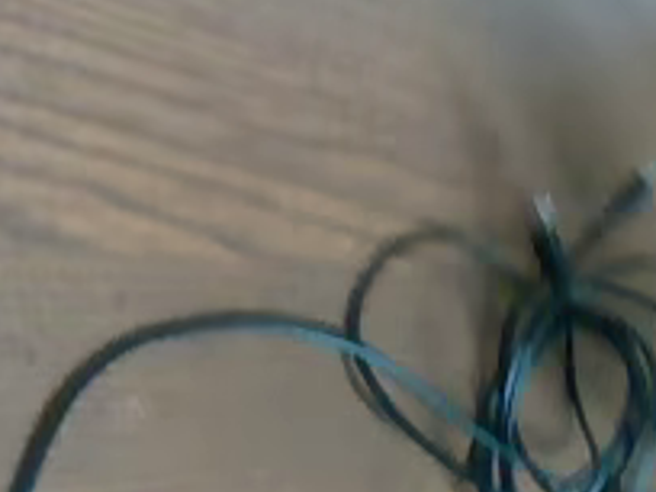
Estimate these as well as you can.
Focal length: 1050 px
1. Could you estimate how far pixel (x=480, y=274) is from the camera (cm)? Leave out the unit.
51.1
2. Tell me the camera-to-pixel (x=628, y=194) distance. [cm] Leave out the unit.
63.5
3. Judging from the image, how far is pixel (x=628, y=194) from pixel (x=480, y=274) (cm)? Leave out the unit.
17.4
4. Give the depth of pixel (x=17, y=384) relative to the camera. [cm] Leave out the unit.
33.9
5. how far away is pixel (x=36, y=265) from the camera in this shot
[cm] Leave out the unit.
35.4
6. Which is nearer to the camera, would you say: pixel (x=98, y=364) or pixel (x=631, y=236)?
pixel (x=98, y=364)
